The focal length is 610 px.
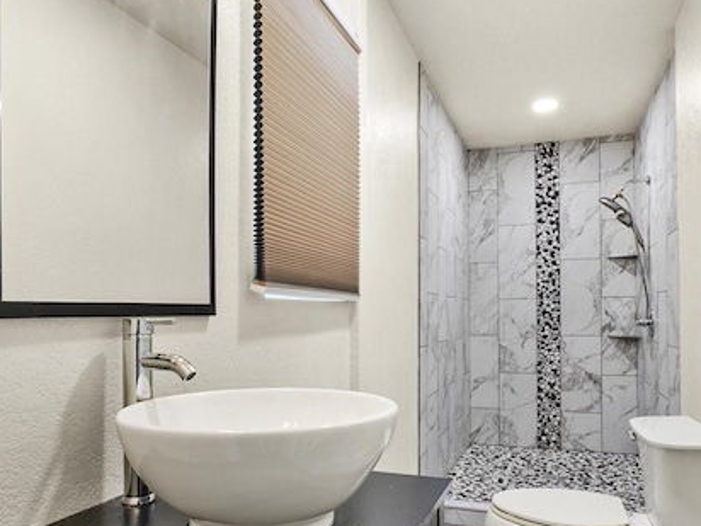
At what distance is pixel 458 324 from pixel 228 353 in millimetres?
3167

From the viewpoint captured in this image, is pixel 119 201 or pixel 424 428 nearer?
pixel 119 201

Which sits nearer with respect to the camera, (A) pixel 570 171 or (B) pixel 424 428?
(B) pixel 424 428

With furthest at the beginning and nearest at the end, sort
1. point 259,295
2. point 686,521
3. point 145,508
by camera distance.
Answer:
point 686,521 → point 259,295 → point 145,508

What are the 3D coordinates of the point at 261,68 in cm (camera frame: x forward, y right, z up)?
(154, -22, 48)

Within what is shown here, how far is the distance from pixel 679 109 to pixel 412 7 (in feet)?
4.23

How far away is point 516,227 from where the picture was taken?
4.81 meters

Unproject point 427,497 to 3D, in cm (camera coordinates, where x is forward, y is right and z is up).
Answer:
(105, 14, -41)

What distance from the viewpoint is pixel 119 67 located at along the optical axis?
111 centimetres

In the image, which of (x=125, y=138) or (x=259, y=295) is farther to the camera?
(x=259, y=295)

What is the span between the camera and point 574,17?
9.22ft

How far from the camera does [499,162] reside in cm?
491

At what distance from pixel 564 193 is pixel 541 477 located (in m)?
2.14

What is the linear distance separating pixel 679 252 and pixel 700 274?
0.42m

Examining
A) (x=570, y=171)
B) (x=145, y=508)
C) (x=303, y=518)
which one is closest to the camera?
(x=303, y=518)

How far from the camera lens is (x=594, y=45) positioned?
3091 millimetres

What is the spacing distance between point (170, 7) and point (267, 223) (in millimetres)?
532

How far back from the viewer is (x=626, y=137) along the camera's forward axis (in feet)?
15.1

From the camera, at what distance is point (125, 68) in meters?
1.12

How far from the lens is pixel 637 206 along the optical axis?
4.38 meters

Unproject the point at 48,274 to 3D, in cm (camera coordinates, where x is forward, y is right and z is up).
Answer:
(93, -46, -2)

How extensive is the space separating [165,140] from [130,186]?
0.14m

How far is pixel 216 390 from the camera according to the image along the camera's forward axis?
4.08 feet
